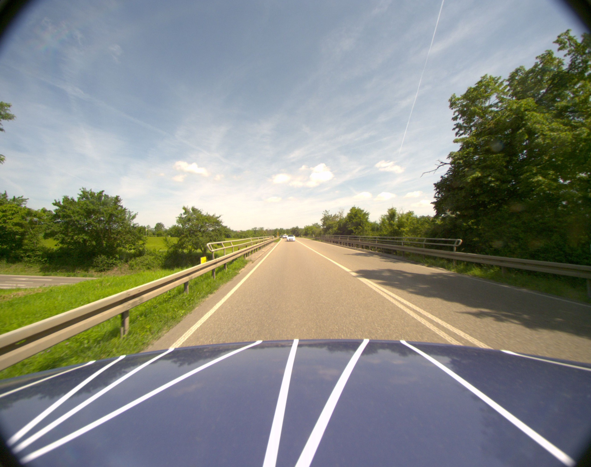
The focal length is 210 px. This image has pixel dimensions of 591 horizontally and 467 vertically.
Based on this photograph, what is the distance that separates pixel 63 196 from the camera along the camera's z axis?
2881 cm

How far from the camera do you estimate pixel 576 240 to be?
689 centimetres

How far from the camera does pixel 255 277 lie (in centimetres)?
828

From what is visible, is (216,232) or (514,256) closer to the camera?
(514,256)

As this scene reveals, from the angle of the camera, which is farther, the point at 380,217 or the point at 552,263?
the point at 380,217

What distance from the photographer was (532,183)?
7.73 m

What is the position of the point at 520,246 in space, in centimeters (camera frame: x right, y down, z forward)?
(944, 46, 875)

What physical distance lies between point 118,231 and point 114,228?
2.31ft

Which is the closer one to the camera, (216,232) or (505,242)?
(505,242)

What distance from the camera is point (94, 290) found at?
773cm

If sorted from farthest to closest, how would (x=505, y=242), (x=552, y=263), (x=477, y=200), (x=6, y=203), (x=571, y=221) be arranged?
(x=6, y=203), (x=477, y=200), (x=505, y=242), (x=552, y=263), (x=571, y=221)

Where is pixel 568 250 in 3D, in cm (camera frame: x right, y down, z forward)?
(902, 50, 688)

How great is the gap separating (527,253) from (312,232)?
71833mm

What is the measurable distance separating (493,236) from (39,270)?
50.6m

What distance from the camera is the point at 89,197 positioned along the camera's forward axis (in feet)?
102

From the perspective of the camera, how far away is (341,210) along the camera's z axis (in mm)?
42388

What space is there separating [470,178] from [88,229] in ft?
143

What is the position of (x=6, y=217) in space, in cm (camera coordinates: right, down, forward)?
(-4015, -247, 2871)

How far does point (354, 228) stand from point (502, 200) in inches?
1028

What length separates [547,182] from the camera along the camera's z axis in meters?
7.48

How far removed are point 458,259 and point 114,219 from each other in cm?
4169

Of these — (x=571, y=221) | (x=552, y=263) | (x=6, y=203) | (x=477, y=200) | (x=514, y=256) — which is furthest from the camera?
(x=6, y=203)

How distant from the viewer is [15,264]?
3066 centimetres
